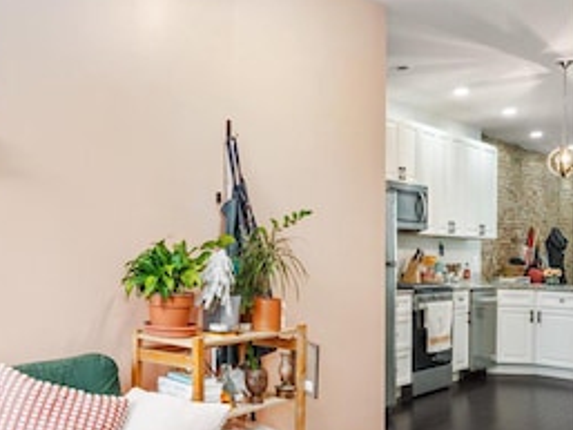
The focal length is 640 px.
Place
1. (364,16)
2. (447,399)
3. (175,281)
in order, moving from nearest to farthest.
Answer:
(175,281) → (364,16) → (447,399)

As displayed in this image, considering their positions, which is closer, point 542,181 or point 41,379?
point 41,379

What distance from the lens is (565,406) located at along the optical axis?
577 centimetres

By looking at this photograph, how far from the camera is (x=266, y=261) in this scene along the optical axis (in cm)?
303

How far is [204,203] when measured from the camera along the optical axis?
3167mm

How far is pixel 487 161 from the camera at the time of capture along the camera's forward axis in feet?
25.6

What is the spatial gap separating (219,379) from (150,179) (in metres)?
0.97

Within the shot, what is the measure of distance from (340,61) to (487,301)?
13.4 feet

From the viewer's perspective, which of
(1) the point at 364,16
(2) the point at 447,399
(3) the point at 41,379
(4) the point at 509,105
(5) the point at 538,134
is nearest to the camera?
(3) the point at 41,379

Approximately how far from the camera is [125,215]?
2.77 m

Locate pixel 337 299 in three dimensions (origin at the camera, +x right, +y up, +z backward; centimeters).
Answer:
(27, -51, -390)

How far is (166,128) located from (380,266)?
184 centimetres

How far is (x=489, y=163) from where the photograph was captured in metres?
7.86

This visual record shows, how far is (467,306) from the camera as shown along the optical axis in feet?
22.5

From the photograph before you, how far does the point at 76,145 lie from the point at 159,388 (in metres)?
1.12

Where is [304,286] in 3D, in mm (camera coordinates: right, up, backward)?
(73, -410, -3675)

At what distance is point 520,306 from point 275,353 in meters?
4.64

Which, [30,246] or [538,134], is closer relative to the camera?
[30,246]

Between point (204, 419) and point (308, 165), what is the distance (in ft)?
6.42

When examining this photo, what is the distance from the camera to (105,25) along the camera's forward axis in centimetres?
272

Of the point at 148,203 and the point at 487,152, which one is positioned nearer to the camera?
the point at 148,203

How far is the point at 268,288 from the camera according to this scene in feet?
10.0

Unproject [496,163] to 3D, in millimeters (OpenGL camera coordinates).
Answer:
(2297, 561, -8064)
